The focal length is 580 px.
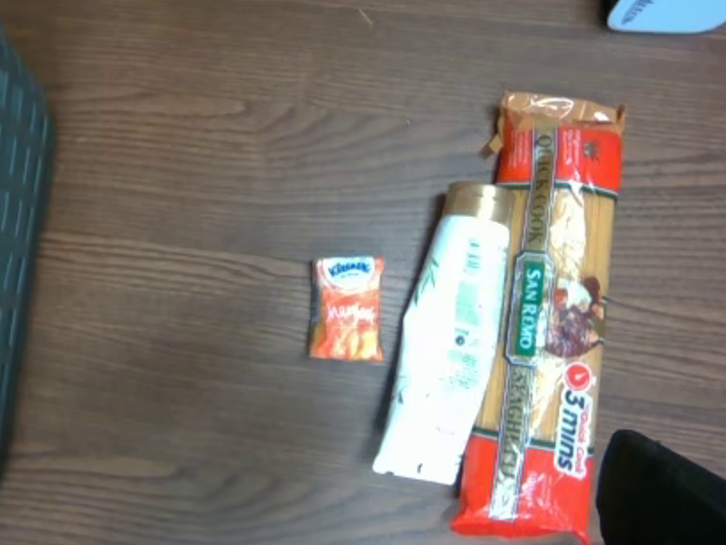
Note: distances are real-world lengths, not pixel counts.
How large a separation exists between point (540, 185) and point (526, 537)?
0.797ft

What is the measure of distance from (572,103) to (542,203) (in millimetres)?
82

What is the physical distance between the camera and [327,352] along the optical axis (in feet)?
1.332

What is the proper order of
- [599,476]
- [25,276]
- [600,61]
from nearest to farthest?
[599,476] → [25,276] → [600,61]

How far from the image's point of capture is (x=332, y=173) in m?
0.451

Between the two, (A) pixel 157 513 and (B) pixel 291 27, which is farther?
(B) pixel 291 27

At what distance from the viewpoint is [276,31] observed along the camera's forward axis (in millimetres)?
460

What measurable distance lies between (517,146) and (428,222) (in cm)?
8.5

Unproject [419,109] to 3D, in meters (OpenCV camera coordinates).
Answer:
(0.044, -0.129, 0.463)

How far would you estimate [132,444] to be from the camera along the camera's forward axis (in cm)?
41.5

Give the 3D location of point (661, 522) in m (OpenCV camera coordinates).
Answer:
(0.037, 0.032, 0.079)

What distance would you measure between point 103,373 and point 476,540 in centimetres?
30.0

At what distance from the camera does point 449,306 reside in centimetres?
41.4

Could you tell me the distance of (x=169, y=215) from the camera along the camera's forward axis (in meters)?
0.436

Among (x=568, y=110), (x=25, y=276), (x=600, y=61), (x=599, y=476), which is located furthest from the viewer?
(x=600, y=61)

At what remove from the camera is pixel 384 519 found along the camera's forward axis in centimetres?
42.6

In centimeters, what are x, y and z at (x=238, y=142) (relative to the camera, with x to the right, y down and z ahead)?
(-9.9, -10.3, 44.7)

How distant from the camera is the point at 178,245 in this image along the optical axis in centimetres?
43.4

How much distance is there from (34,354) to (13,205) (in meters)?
0.125

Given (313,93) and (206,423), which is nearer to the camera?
(206,423)

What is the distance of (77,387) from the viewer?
0.416m

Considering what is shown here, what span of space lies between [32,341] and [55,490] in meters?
0.113

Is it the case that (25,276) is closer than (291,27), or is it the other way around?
(25,276)
